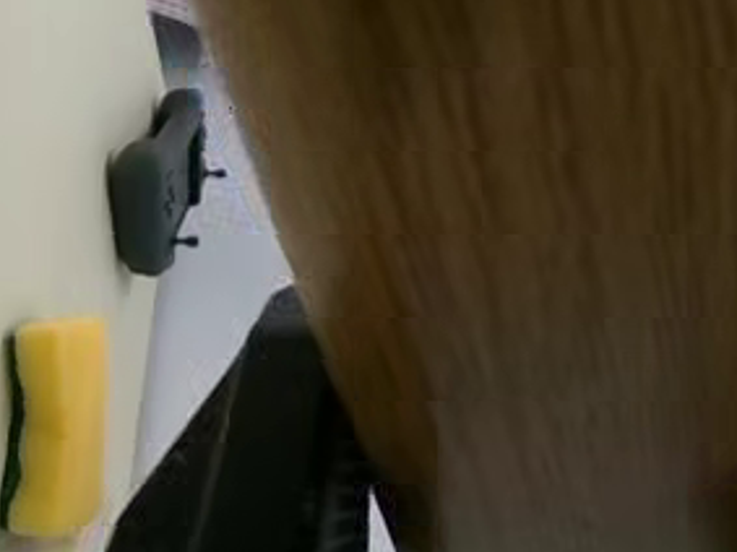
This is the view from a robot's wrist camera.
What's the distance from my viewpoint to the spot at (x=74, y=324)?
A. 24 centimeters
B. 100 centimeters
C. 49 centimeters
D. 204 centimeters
C
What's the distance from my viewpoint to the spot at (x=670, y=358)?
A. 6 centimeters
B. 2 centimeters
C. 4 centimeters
A
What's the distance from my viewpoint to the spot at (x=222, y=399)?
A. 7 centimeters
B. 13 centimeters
A
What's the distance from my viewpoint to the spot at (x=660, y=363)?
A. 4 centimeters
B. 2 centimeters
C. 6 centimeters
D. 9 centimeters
C
